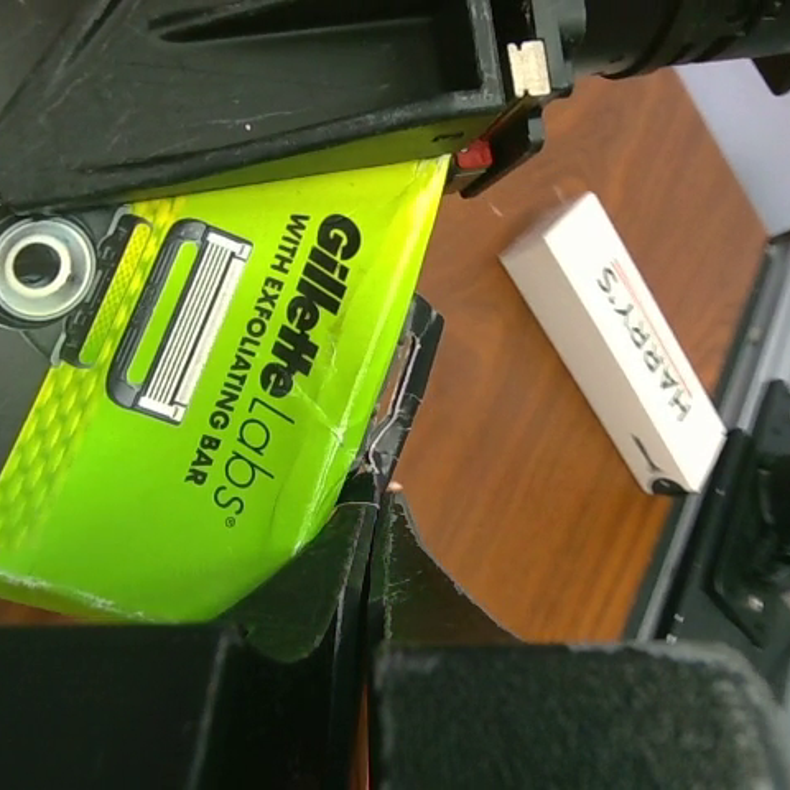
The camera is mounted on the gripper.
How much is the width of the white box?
Approximately 6.4 cm
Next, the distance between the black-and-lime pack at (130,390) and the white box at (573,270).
Approximately 26.0 cm
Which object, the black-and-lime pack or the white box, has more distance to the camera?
The white box
